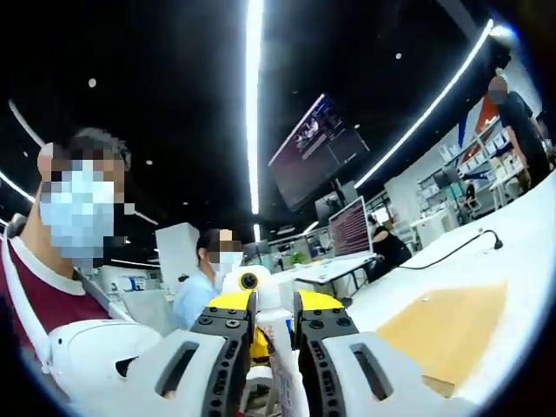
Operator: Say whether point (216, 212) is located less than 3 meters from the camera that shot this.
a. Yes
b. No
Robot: b.
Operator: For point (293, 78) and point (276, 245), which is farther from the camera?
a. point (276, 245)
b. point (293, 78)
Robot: a.
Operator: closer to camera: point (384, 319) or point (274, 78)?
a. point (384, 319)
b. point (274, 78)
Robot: a.
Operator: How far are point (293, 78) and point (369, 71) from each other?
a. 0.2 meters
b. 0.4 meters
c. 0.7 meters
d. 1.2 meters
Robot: d.
